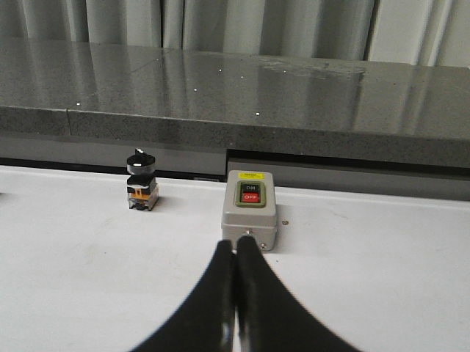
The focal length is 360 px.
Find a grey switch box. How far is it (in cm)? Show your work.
Position in the image: (250, 210)
Edges: (223, 208), (276, 212)
Size in the image = sqrt((276 - 223)^2 + (212 - 208)^2) = 53 px
Physical size ≈ 5.6 cm
Distance = focal length * physical size / size in the image = 360 * 5.6 / 53 = 38.0 cm
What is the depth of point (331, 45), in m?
1.07
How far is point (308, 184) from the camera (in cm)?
53.1
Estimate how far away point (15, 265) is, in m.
0.36
